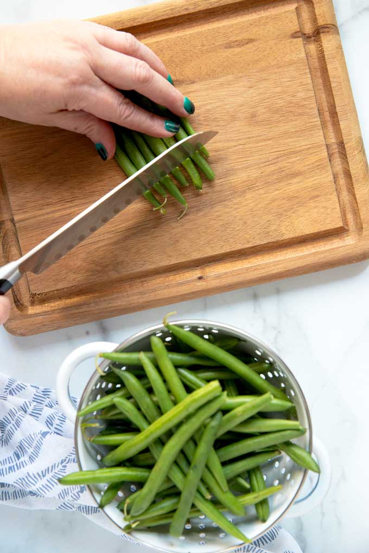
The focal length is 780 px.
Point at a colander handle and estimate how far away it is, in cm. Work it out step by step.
Pixel: (69, 370)
Opposite edges: (59, 406), (93, 341)
Apparent size = √((93 − 59)² + (406 − 341)²) = 73 px
Physical size ≈ 6.2 cm
Distance from the camera = focal length × physical size / apparent size = 780 × 6.2 / 73 = 66.2 cm
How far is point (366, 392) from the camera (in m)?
0.812
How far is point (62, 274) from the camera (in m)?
0.795
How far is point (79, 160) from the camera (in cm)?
78.6
